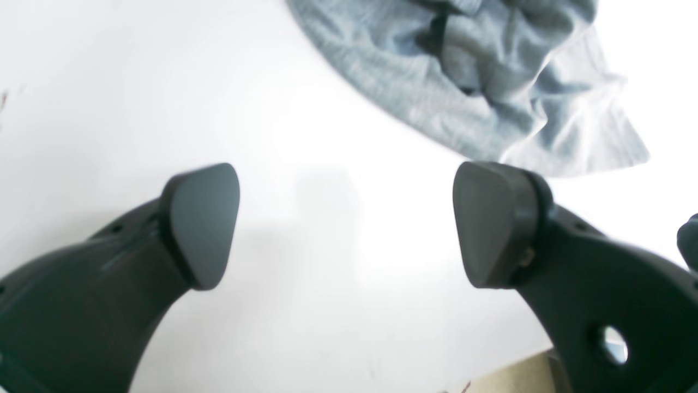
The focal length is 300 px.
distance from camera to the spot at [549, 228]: 7cm
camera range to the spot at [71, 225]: 13cm
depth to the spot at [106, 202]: 14cm
